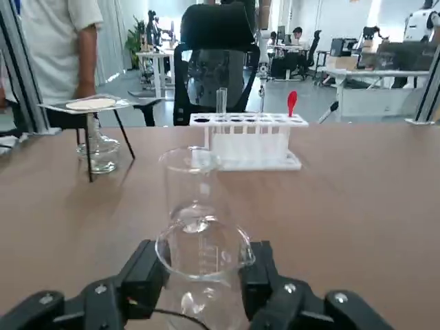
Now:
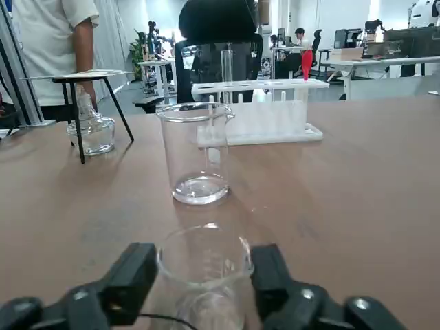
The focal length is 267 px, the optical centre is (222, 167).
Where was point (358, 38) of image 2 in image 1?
[353, 48]
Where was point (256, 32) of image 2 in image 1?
[253, 42]
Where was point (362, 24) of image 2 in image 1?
[360, 29]
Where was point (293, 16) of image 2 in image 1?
[294, 14]
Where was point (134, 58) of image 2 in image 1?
[132, 46]
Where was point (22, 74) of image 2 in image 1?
[32, 86]
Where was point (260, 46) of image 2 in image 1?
[257, 55]
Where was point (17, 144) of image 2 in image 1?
[27, 156]
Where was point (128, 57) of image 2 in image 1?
[126, 44]
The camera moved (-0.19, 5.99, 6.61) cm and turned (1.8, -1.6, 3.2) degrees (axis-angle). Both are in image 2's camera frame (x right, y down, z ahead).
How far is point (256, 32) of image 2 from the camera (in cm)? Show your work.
In image 1: (253, 42)
Lens distortion: small
With the camera's turn undone = (253, 42) rotated by (-1.8, 1.6, -3.2) degrees = (253, 50)
Disparity in y = 50 - 32 = 18 px
Pixels from centre = 50 - 167 = -117 px
Depth = (focal length × move down - pixels from centre × move ahead) / disparity = (267 × 5.99 - (-117) × 6.61) / 18 = (1599.33 - (-773.37)) / 18 = 2372.7 / 18 = 131.8 cm
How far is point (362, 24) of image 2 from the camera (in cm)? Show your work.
In image 1: (360, 29)
Lens distortion: small
With the camera's turn undone = (360, 29) rotated by (-1.8, 1.6, -3.2) degrees = (360, 30)
Disparity in y = 30 - 24 = 6 px, too small to triangulate
Depth ≈ 492.3 cm
